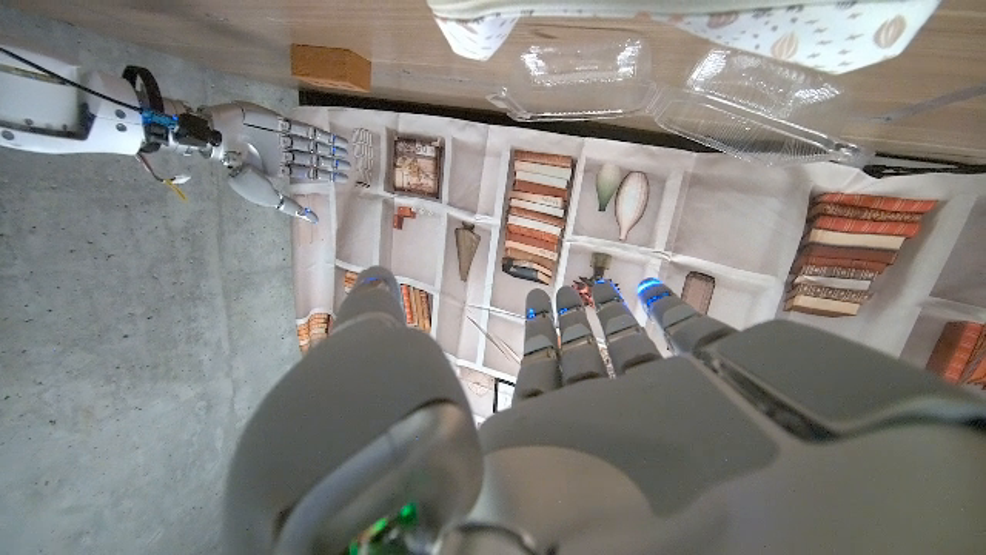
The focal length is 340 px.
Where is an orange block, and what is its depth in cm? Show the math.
Location: (333, 65)
Edge pixels: (290, 64), (372, 73)
Size in the image = √((372 − 290)² + (73 − 64)²) = 82 px
Real size ≈ 11.5 cm
Depth = focal length × real size ÷ size in the image = 340 × 11.5 ÷ 82 = 47.7 cm
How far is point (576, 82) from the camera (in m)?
0.386
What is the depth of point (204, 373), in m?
1.015
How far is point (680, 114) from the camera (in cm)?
36.7
